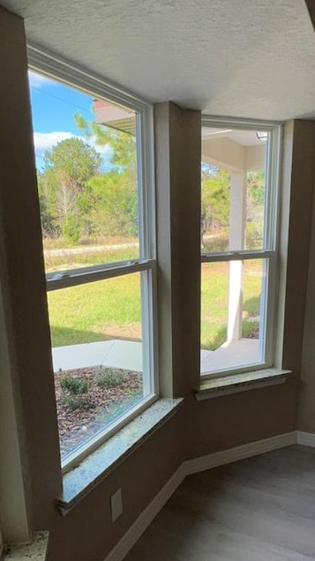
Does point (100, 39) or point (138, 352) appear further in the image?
point (138, 352)

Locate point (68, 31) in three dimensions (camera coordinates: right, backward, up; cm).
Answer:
(-27, -124, 72)

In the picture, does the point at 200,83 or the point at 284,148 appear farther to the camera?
the point at 284,148

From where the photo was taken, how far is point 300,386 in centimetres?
270

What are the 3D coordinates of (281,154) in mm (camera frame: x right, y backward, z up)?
(719, -2497, 719)

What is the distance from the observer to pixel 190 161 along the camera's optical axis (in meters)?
2.15

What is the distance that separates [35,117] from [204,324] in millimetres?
1492

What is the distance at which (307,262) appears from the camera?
8.61 ft

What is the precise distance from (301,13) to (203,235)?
49.4 inches

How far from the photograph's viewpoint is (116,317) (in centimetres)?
182

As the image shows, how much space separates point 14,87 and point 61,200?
0.40 meters

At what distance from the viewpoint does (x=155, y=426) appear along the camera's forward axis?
1.88 metres

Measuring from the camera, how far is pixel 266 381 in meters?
2.52

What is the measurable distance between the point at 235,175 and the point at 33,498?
207cm

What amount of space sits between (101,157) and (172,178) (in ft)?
1.48

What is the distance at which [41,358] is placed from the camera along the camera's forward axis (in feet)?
4.06

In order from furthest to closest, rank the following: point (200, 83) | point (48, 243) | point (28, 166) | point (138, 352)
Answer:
point (138, 352), point (200, 83), point (48, 243), point (28, 166)

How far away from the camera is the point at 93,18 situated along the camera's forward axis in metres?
1.16

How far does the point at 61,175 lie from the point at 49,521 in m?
1.21

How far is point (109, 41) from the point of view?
1.31 meters

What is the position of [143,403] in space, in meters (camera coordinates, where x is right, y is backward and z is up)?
(-0.08, -2.03, -0.65)

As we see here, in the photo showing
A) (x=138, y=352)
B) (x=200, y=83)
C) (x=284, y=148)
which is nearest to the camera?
(x=200, y=83)
